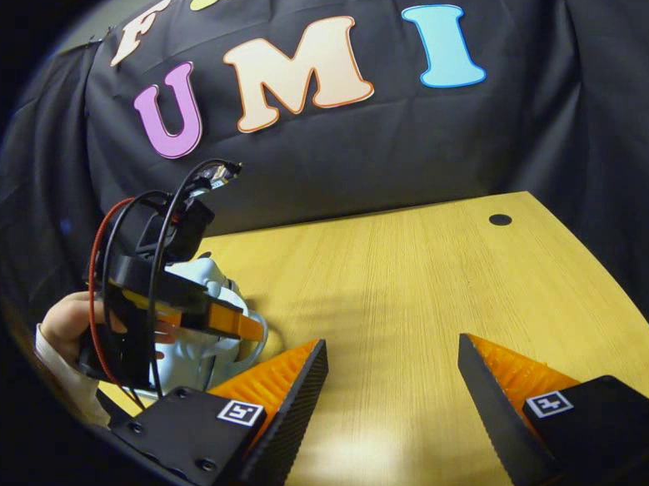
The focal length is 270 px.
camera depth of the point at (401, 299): 439 millimetres
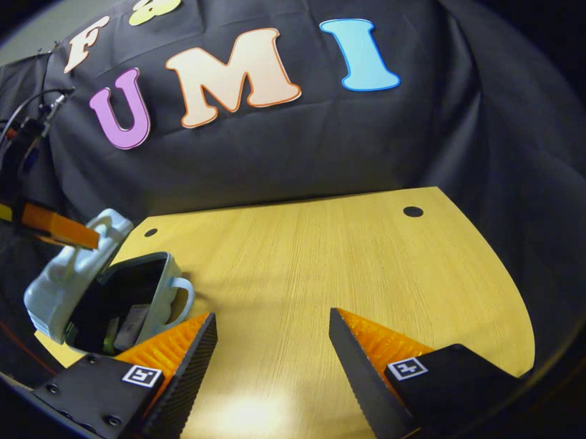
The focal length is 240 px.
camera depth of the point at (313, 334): 325 millimetres
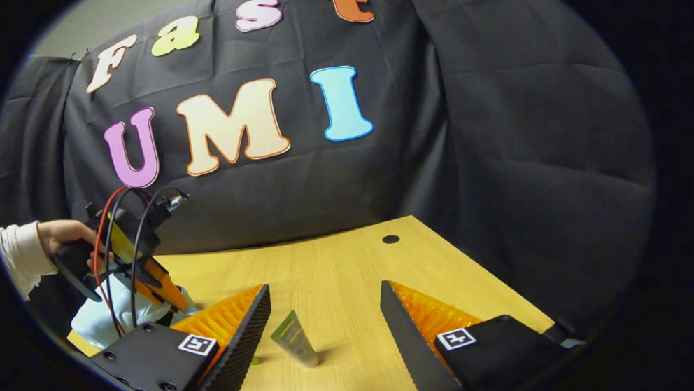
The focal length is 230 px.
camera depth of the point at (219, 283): 515 millimetres
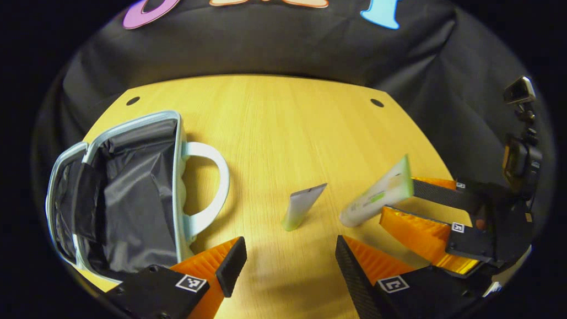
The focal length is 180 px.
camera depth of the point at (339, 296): 173 millimetres
